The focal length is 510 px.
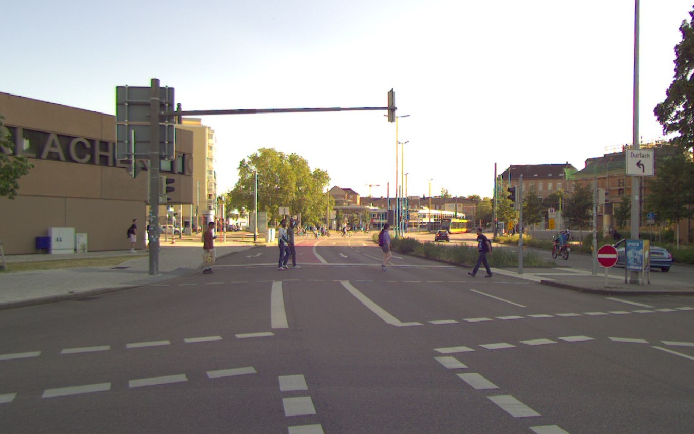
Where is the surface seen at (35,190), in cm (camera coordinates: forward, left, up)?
(2631, 1562, 128)

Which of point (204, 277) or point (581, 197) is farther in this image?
point (581, 197)

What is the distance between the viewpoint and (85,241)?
28.5m

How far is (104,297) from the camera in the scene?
11.0 metres

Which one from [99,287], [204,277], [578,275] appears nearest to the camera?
[99,287]

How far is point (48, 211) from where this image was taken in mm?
26839

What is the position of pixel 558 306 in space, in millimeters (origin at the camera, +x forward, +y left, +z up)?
(9860, -4232, -1727)

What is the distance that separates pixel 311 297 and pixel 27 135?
83.1ft

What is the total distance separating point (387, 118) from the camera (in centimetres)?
1821

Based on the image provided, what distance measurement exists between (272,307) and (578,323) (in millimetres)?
5221

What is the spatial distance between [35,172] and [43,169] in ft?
1.46

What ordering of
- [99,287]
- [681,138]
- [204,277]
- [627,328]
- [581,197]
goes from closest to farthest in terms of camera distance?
[627,328], [99,287], [204,277], [681,138], [581,197]

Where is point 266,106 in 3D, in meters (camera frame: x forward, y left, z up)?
(17.39, 2.71, 3.59)

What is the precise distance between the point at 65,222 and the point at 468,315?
83.6 feet

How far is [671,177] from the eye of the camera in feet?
94.3

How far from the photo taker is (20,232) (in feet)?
84.5

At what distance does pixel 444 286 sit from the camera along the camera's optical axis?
12736mm

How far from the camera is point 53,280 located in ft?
44.4

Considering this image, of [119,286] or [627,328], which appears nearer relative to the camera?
[627,328]

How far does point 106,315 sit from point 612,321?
8485mm

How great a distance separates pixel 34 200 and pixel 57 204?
112 cm

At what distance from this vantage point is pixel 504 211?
209 feet

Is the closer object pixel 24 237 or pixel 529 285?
pixel 529 285
